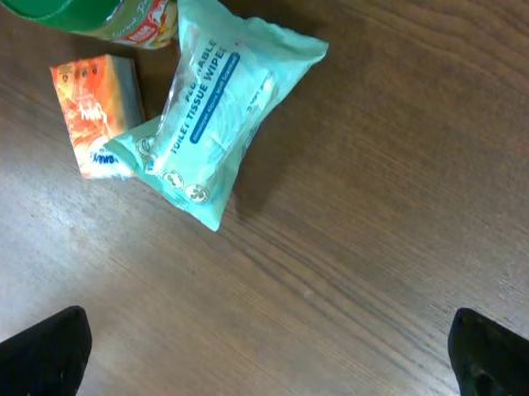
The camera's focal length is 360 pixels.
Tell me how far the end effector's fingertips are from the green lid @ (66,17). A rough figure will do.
About 15 centimeters straight-line.

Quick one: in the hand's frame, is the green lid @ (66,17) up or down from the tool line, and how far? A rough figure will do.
The up/down offset of the green lid @ (66,17) from the tool axis, in the gripper frame, is 8 centimeters up.

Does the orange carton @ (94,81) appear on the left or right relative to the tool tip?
It's left for the orange carton @ (94,81).

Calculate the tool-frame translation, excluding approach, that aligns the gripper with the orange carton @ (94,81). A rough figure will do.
It's 11 centimeters left and 5 centimeters up in the gripper's frame.

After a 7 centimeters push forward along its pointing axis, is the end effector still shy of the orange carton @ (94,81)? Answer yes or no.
Yes

